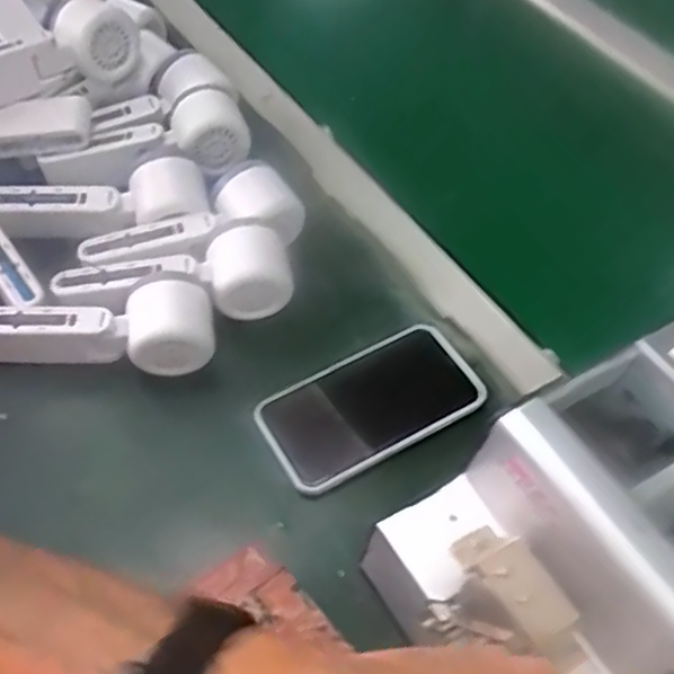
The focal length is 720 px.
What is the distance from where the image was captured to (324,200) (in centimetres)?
58.4

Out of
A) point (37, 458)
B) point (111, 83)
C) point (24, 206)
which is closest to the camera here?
point (37, 458)

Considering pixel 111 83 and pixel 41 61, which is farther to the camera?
pixel 111 83

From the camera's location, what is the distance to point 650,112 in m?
1.14

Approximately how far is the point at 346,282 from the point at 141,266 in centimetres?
15.5

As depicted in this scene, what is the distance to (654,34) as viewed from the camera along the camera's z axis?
101.4cm

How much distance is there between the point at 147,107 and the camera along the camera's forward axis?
56.9cm

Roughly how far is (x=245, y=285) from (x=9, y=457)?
196 millimetres

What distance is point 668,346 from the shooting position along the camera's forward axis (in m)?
0.37

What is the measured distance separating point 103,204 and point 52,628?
346 millimetres

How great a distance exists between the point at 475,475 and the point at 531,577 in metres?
0.06

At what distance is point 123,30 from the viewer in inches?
21.82

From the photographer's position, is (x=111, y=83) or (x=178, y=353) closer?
(x=178, y=353)

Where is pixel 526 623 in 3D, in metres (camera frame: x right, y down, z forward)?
(0.084, 0.130, 0.332)

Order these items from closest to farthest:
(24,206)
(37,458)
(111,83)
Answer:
1. (37,458)
2. (24,206)
3. (111,83)

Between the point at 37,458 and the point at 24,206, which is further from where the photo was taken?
the point at 24,206

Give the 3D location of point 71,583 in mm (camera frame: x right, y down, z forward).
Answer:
(-101, 94, 258)

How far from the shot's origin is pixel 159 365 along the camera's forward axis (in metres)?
0.47

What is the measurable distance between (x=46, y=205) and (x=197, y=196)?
11.1 centimetres

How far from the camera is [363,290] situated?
54.3cm

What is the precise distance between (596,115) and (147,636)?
116.2cm

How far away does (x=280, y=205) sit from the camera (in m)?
0.53

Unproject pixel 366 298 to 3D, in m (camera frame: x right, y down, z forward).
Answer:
(0.019, -0.028, 0.539)
